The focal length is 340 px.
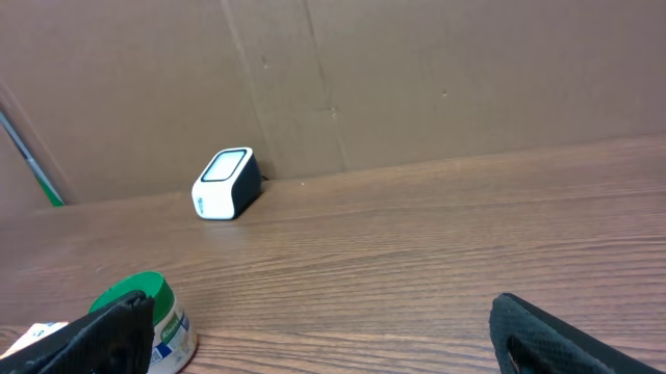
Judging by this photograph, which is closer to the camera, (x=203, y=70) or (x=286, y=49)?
(x=286, y=49)

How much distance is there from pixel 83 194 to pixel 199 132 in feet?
1.577

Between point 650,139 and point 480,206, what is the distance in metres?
0.297

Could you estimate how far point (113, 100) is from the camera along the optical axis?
0.733m

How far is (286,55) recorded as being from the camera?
583mm

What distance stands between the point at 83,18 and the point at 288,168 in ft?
1.630

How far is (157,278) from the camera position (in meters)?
0.315

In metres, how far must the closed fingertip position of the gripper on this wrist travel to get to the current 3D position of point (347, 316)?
0.256

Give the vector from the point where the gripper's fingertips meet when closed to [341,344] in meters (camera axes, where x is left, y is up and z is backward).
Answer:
(-0.011, -0.109, -0.210)

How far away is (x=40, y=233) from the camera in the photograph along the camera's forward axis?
750 mm

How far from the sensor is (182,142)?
73.6 cm

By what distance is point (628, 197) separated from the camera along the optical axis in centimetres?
39.1

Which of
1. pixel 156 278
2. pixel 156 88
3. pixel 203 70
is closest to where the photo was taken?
pixel 156 278

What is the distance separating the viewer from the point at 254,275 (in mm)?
427

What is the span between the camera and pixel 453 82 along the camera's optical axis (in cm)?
54.0

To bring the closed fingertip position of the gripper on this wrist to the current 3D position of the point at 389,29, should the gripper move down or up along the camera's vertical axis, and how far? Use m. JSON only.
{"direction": "up", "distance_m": 0.279}

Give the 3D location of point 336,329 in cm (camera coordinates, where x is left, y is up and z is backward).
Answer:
(-0.6, -13.8, -32.1)

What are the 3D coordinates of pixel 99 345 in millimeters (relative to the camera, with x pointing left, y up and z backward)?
(51, -35, -73)

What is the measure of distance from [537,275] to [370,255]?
0.173 meters

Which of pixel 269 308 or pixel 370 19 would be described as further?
pixel 370 19

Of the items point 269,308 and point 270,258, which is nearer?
point 269,308

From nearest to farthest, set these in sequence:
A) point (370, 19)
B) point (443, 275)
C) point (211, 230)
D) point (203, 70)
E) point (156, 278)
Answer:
point (156, 278), point (443, 275), point (370, 19), point (211, 230), point (203, 70)

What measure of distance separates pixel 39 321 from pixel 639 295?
67.4 centimetres

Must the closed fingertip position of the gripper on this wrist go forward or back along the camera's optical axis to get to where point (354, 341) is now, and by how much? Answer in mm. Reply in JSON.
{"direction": "forward", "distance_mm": 210}

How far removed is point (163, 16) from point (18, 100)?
20.39 inches

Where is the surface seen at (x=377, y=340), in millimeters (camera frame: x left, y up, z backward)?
(-42, -138, -300)

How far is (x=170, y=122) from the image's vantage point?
0.718 meters
